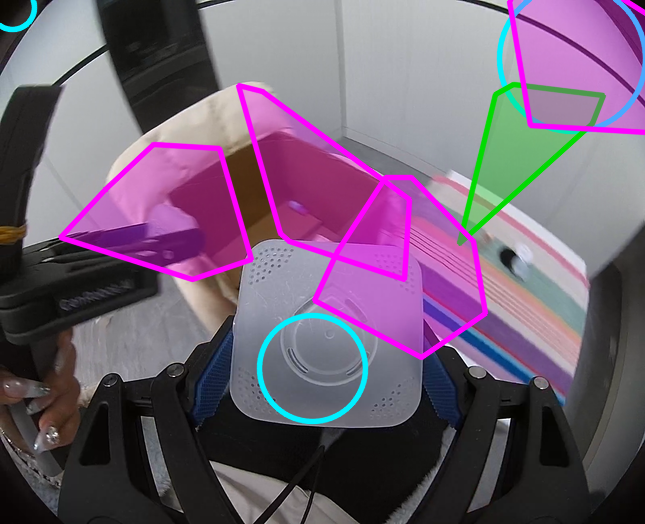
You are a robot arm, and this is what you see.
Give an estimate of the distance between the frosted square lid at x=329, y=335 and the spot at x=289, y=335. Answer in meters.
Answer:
~0.016 metres
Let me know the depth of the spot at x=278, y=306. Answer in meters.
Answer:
About 0.100 metres from the camera.
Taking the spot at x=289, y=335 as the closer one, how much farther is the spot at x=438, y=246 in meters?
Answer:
Something like 0.407 metres.
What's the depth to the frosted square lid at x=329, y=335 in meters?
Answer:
It's about 0.096 metres away.
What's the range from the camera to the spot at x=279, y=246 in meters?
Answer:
Somewhere near 0.108 metres.
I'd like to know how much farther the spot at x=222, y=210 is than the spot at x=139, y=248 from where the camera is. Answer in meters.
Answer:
0.411 metres.
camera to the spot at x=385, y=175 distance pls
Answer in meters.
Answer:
Close to 1.319 metres.
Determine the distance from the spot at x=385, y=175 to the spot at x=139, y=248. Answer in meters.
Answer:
Best guess: 1.371 metres.
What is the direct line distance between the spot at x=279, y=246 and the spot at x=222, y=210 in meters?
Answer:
Approximately 0.463 metres.
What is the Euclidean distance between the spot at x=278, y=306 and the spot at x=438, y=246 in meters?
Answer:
Best guess: 0.486 metres.
